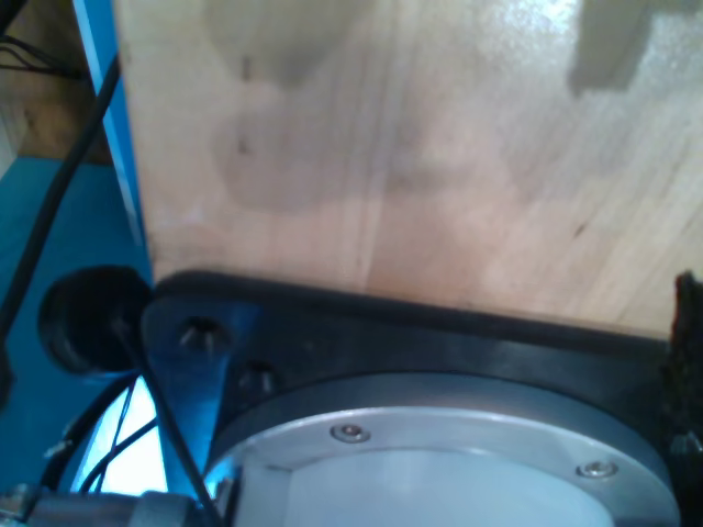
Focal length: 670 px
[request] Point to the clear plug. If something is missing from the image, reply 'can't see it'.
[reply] can't see it
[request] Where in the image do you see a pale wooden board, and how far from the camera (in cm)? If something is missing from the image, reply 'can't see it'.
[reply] (385, 144), 10.9 centimetres
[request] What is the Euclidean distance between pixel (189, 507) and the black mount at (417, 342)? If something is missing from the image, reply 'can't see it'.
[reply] 6.5 centimetres
